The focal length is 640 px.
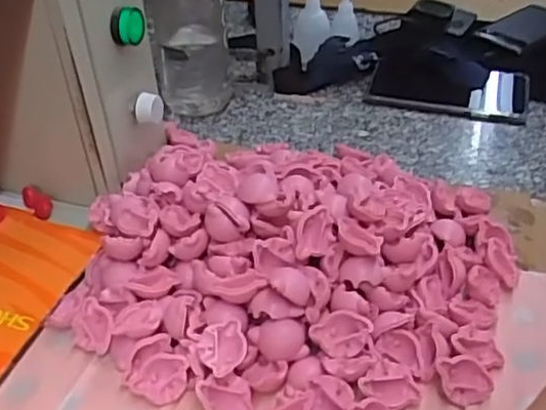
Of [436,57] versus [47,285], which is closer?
[47,285]

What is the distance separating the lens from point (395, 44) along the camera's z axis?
0.709m

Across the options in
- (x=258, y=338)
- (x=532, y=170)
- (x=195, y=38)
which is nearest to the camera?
(x=258, y=338)

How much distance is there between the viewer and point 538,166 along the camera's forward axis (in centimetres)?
56.7

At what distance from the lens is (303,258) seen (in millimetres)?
405

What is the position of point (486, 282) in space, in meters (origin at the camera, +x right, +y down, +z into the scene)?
(0.148, 0.054, 0.445)

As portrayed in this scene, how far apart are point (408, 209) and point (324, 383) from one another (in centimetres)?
14.5

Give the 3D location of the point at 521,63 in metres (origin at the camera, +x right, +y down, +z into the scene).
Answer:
(0.263, -0.150, 0.676)

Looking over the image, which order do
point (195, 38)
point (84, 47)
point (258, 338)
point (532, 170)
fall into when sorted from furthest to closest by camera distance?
point (195, 38) > point (532, 170) > point (84, 47) > point (258, 338)

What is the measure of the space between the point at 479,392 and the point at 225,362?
15.1 centimetres

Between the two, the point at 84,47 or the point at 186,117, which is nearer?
the point at 84,47

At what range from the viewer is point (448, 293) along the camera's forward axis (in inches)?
17.31

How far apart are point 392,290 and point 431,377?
0.192ft

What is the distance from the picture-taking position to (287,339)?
0.393 m

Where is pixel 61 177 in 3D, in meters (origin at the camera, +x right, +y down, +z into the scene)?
(-0.168, -0.022, 0.514)

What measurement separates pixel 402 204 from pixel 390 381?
5.20 inches

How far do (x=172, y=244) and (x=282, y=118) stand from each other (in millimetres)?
240

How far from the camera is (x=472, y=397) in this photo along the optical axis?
37.9 cm

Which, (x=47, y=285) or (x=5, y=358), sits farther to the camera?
(x=47, y=285)

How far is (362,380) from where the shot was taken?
0.376m

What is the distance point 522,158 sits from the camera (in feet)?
1.902

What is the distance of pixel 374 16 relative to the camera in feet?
2.609

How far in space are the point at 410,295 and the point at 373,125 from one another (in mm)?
245
